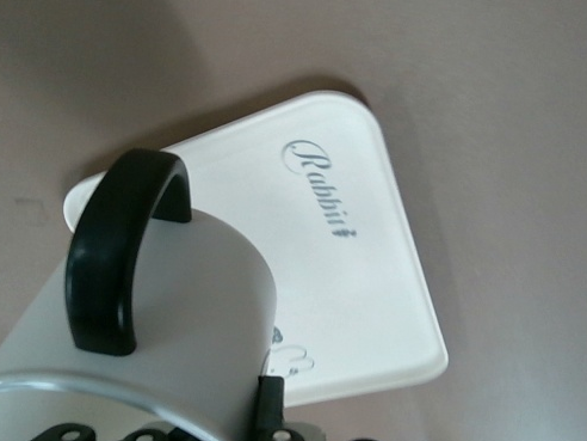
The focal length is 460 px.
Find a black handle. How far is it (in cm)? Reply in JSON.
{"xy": [117, 252], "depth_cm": 11.3}
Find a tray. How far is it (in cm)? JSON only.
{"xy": [371, 263], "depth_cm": 34.7}
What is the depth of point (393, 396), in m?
0.477
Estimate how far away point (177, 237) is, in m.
0.166
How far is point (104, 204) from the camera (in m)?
0.120
